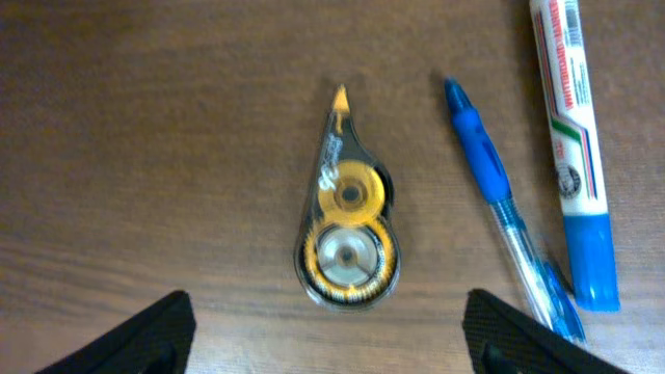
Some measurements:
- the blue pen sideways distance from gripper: Right 0.093 meters.
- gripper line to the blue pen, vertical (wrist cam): Down 0.035 meters.
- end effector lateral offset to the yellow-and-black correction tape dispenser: Right 0.007 meters.
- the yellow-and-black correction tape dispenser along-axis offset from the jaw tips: 0.052 meters.
